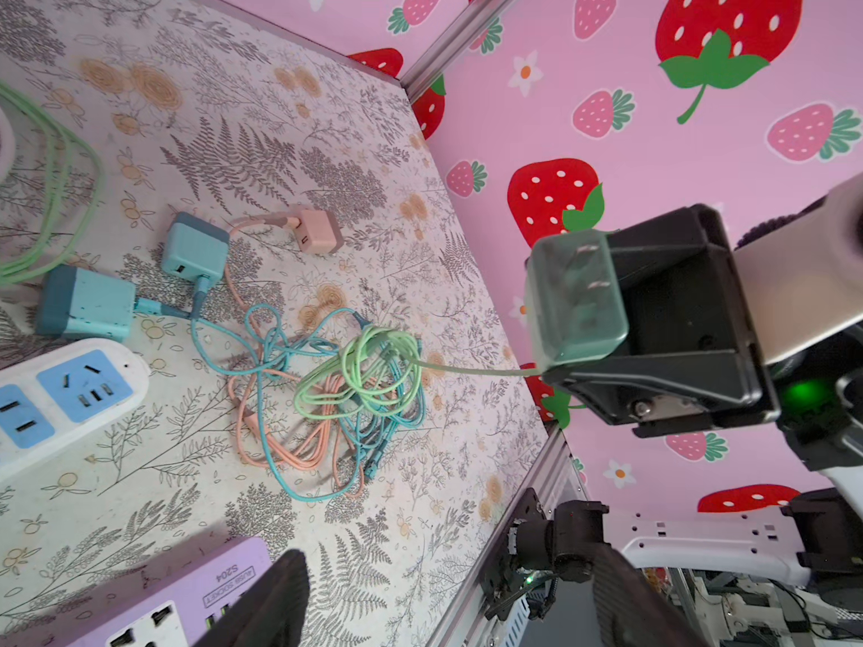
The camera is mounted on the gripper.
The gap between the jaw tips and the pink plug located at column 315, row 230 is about 39.5cm.
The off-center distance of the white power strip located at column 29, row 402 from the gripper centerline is 24.4cm to the left.
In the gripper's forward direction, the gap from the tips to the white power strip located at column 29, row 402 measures 11.7cm.
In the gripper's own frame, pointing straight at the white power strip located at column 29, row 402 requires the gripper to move down.
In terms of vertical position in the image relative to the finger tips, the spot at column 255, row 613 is further down.
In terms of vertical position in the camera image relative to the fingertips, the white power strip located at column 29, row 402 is further up.
